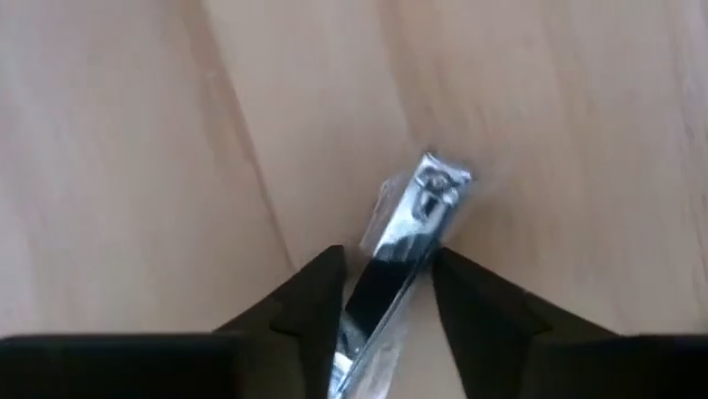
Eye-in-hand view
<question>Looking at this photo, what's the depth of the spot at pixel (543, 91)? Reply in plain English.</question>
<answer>From where the picture was taken, the spot at pixel (543, 91) is about 10.6 centimeters away.</answer>
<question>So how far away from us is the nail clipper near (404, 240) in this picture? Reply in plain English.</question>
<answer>The nail clipper near (404, 240) sits 9.8 centimeters from the camera.</answer>
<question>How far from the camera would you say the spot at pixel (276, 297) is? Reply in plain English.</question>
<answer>From the viewpoint of this photo, the spot at pixel (276, 297) is 7.4 centimeters away.</answer>
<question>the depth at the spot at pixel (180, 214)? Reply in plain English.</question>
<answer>The spot at pixel (180, 214) appears at a camera distance of 10.6 centimeters.</answer>
